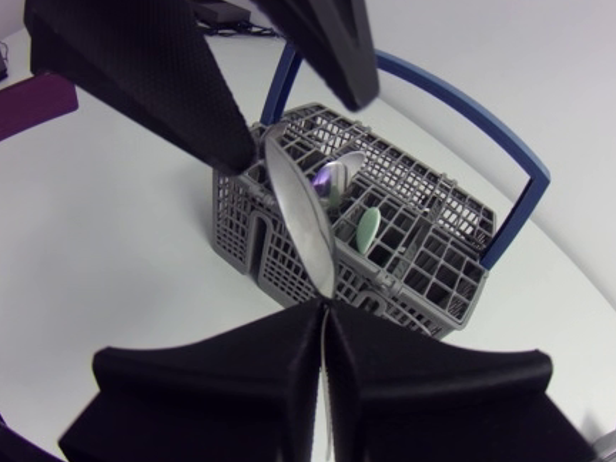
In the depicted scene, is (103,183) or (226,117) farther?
(103,183)

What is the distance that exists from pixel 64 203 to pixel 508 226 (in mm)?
441

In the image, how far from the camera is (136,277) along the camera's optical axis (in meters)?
0.28

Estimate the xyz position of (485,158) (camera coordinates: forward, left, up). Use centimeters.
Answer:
(55.2, -34.4, 13.9)

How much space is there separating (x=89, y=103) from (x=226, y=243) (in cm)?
40.2

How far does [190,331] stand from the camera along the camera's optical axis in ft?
0.85

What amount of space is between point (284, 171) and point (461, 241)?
186mm

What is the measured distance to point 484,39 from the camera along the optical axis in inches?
17.49

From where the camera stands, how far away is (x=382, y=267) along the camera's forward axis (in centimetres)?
20.3

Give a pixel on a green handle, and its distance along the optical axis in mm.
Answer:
[364, 228], 191 mm

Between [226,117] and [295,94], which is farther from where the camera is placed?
[295,94]

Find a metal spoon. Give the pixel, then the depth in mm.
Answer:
(300, 206), 98 mm

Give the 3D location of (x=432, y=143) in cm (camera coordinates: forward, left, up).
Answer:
(58.2, -24.1, 17.0)

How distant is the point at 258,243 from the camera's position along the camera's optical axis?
0.27m

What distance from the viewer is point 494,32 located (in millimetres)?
423

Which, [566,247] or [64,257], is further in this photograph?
[566,247]

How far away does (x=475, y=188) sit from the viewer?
0.52 metres

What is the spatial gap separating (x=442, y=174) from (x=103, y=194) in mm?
372

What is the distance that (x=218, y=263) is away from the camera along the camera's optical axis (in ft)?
1.02
